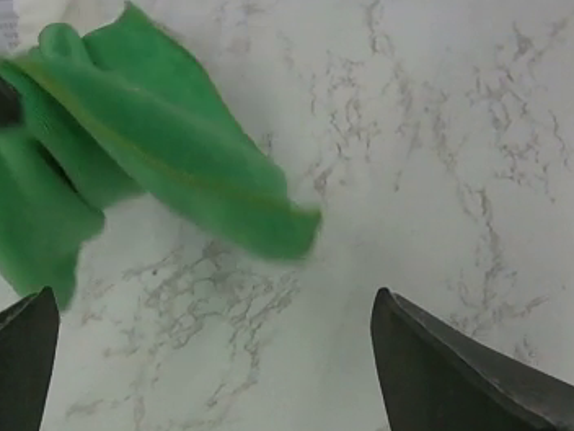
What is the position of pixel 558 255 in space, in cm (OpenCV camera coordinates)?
(20.6, 3.1, 51.0)

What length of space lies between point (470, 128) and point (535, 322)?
197 millimetres

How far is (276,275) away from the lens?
1.894 ft

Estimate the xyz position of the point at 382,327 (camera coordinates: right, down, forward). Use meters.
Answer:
(0.021, 0.025, 0.146)

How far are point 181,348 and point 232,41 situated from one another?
40.3cm

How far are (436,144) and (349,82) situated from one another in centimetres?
13.0

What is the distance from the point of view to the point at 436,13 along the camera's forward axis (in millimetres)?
701

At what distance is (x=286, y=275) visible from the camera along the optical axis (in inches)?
22.62

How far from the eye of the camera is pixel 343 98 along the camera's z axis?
26.56 inches

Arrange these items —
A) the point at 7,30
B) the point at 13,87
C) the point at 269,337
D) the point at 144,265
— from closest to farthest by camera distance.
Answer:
the point at 13,87, the point at 269,337, the point at 144,265, the point at 7,30

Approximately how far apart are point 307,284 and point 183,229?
0.503 feet

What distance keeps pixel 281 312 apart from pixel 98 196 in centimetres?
33.8

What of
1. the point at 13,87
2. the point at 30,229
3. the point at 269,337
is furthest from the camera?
the point at 269,337

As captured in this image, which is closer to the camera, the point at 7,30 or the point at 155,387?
the point at 155,387

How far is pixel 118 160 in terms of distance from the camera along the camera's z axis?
229 mm

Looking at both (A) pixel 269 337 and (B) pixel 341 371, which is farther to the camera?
(A) pixel 269 337

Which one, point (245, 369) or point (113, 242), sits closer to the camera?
point (245, 369)

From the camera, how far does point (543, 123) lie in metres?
0.582

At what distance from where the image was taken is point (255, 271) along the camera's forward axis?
58.5 centimetres

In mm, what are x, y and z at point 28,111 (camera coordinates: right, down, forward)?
(-87, -35, 207)

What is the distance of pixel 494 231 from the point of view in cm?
53.7

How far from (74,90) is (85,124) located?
0.041 ft

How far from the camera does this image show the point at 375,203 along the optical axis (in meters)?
0.589
